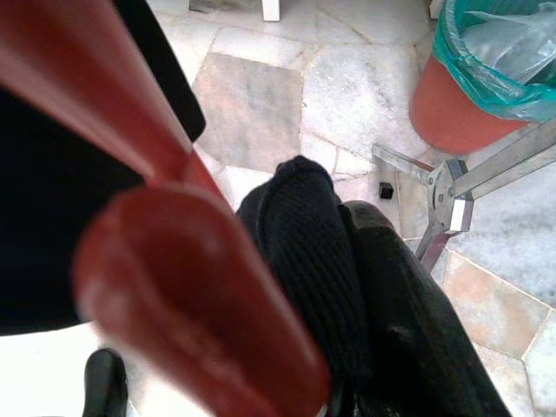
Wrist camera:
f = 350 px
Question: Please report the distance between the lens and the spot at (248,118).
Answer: Estimated at 28.3 inches.

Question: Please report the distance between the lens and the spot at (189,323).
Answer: Estimated at 2.6 inches.

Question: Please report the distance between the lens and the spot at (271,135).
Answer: Estimated at 27.9 inches.

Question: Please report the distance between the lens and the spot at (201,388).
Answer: Estimated at 2.8 inches.

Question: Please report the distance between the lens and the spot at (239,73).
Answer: Estimated at 29.4 inches.

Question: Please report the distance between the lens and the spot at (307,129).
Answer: Estimated at 27.9 inches.

